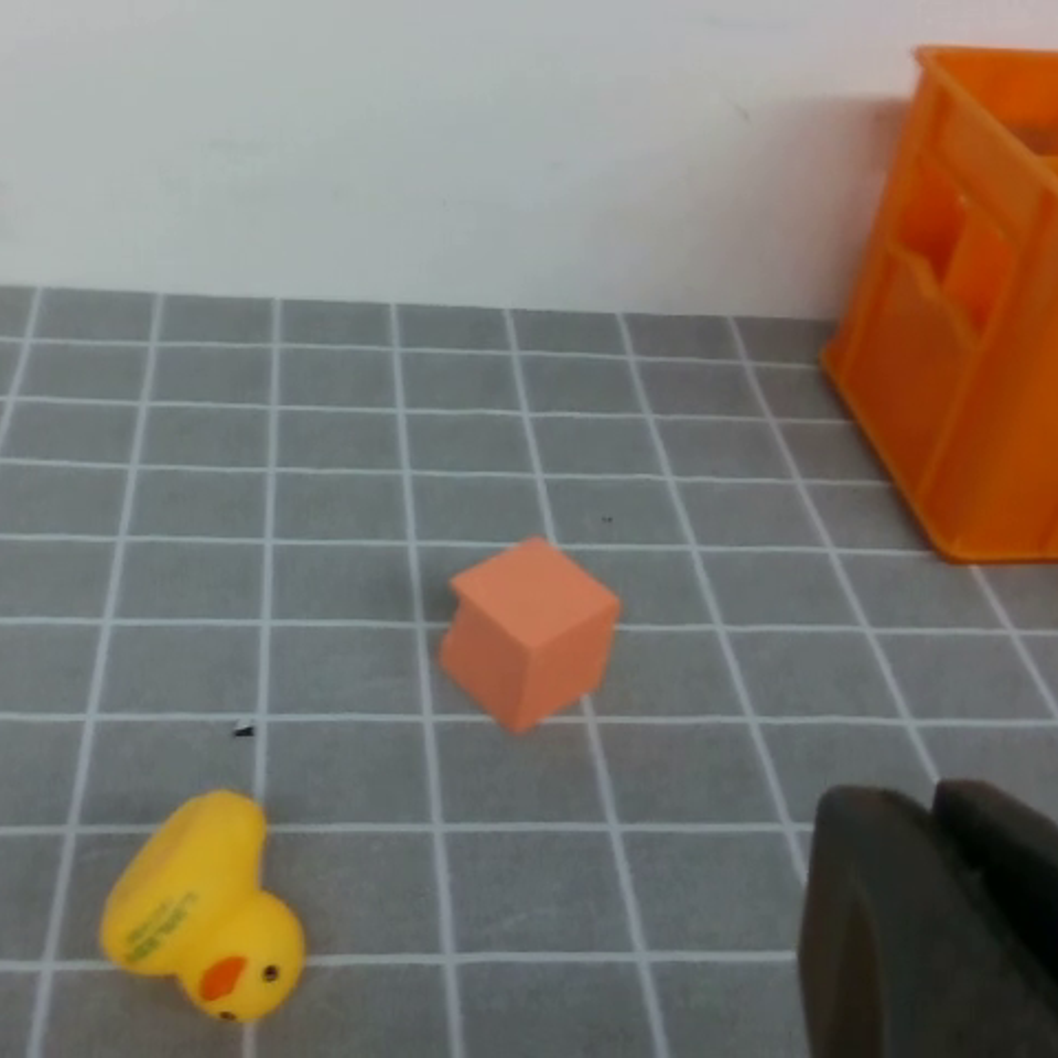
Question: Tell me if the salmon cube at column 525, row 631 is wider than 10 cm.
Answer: No.

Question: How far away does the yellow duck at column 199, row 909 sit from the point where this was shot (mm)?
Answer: Its depth is about 300 mm.

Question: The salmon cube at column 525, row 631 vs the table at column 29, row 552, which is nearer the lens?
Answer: The salmon cube, by the look of it.

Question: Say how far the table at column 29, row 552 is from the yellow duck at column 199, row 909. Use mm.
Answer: It comes to 185 mm.

